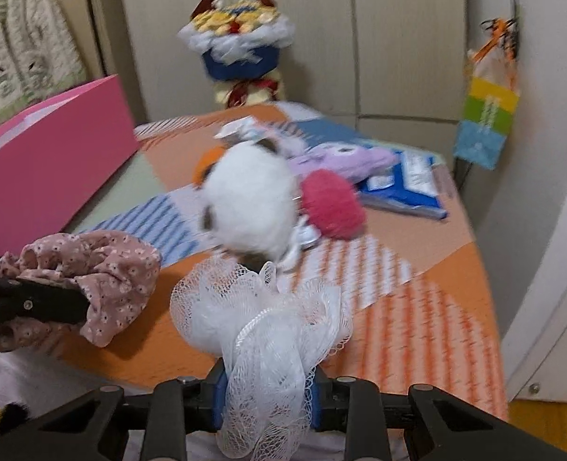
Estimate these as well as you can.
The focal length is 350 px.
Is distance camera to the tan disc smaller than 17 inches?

I don't see the tan disc anywhere in the frame.

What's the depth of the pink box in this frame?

9.8 inches.

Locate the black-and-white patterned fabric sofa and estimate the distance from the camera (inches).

I'd need a view that shows the black-and-white patterned fabric sofa, and this one doesn't.

